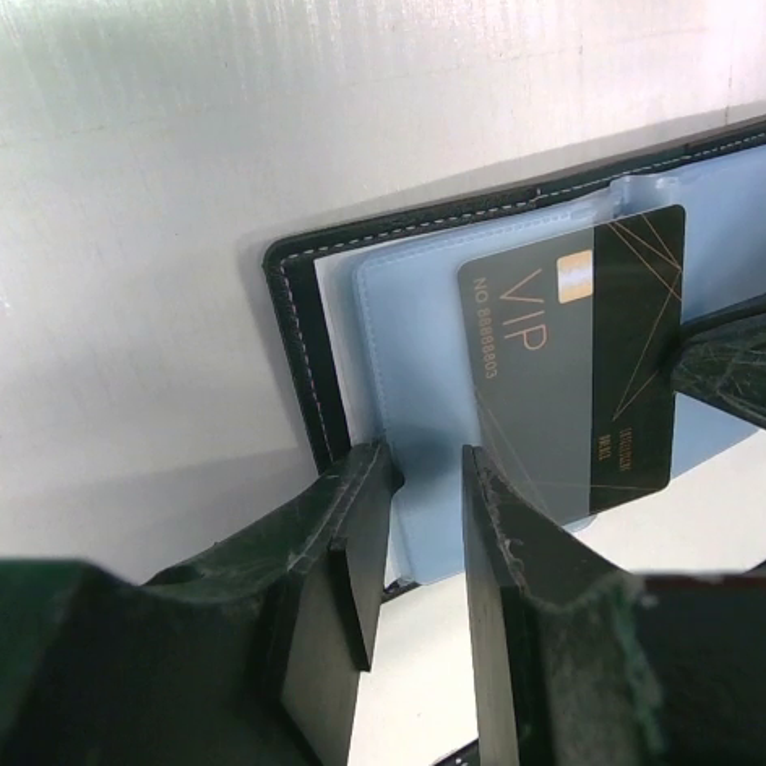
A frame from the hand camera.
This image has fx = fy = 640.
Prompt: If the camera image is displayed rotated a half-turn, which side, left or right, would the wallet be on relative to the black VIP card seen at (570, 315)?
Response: right

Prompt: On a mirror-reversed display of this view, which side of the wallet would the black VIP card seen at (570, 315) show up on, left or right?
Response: left

